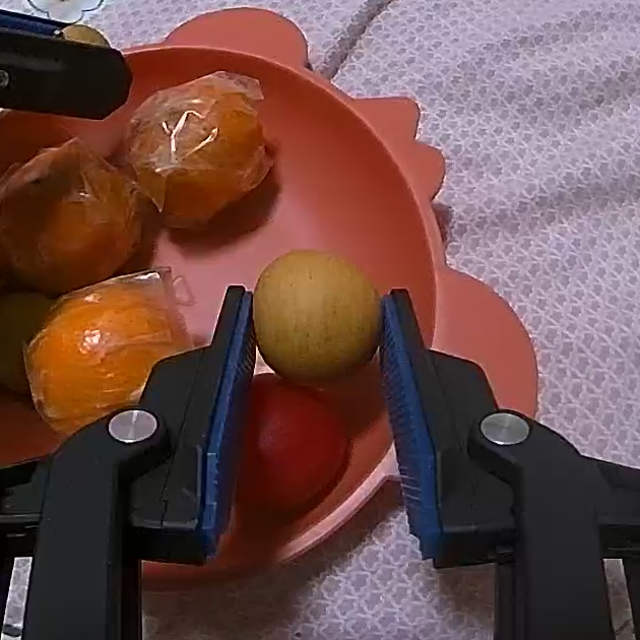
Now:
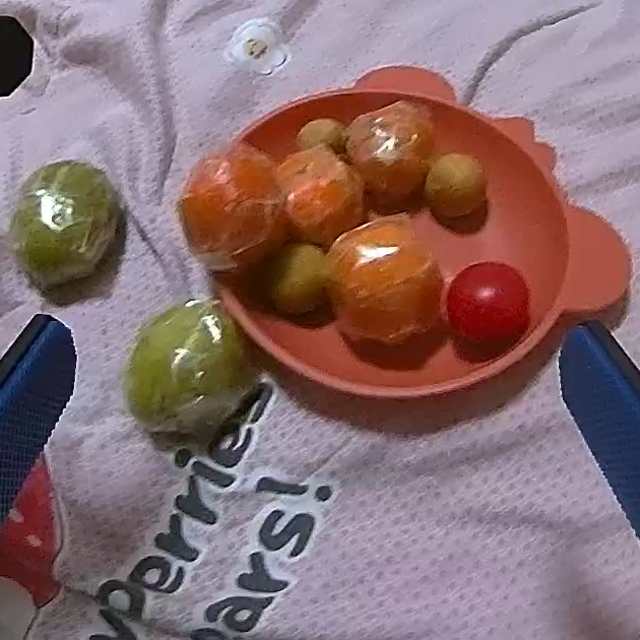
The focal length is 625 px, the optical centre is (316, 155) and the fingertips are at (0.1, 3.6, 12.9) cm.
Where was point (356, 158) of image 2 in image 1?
[134, 161]
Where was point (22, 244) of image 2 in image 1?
out of view
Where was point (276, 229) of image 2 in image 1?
out of view
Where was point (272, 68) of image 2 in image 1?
[82, 14]
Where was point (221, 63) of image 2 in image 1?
[19, 9]
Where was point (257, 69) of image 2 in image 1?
[60, 17]
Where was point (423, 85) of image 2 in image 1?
[266, 42]
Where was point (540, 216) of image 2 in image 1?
[405, 275]
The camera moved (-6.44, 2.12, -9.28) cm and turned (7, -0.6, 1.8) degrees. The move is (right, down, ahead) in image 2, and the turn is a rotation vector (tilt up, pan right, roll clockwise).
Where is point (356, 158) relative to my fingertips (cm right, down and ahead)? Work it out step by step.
Same point in image 1: (134, 161)
Lens distortion: small
Without the rotation = (134, 161) rotated by (-7, 0.6, -1.8) degrees = (141, 243)
Parallax in x = 141 - 356 = -215 px
Pixels from centre = 141 - 316 = -175 px
Depth = (focal length × move right - pixels from centre × move ahead) / parallax = (625 × (-6.44) - (-175) × (-9.28)) / (-215) = (-4025 - 1624) / (-215) = -5649 / (-215) = 26.3 cm
Right of the camera = (x - centre x) × depth / focal length = (356 - 316) × 26.3 / 625 = 1.7 cm
Down from the camera = (y - centre y) × depth / focal length = (158 - 155) × 26.3 / 625 = 0.1 cm
From the fingertips = (right, down, depth) - fingertips = (1.7, 0.1, 26.3) - (0.1, 3.6, 12.9) = (1.6, -3.5, 13.4) cm
Between the fingers? no
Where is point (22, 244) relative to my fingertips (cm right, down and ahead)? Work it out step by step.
Same point in image 1: out of view, so can't triangulate
Depth by eye ≈ 22.9 cm
Right of the camera ≈ -11.8 cm
Down from the camera ≈ 3.6 cm
From the fingertips = (right, down, depth) - fingertips = (-11.8, 3.6, 22.9) - (0.1, 3.6, 12.9) = (-11.9, 0.0, 10.0) cm
Between the fingers? no
